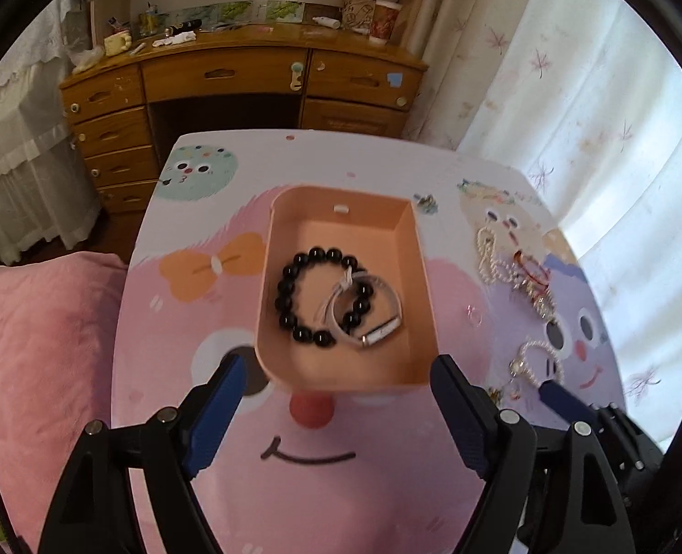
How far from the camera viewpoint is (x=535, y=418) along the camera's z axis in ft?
0.713

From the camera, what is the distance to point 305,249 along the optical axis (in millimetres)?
267

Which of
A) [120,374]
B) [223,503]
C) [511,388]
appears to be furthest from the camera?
[511,388]

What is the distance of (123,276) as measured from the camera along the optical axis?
43.1cm

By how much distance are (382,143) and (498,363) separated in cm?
35.4

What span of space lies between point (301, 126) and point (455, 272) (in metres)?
0.728

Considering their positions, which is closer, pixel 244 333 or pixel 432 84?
pixel 244 333

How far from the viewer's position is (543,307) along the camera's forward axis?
284mm

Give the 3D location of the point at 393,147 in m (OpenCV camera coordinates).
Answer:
(0.083, -0.207, 0.410)

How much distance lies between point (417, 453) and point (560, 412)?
0.117 metres

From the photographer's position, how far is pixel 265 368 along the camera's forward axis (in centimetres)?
16.0

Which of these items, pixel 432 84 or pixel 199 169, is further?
pixel 432 84

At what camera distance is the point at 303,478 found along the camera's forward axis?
0.165 m

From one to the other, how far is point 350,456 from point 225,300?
163 mm

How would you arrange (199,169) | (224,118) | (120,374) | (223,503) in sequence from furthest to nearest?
(224,118) → (199,169) → (120,374) → (223,503)

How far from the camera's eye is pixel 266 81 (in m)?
0.634

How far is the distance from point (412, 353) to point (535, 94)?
58.7cm

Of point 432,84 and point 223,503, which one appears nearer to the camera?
point 223,503

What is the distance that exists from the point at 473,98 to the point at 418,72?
10.19 inches

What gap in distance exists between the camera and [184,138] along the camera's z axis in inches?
13.29

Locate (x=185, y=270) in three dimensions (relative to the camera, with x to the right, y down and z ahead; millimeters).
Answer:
(-143, -7, 233)

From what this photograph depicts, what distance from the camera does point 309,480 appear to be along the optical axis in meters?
0.165

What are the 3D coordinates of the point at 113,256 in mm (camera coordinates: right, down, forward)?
(-455, -44, 427)
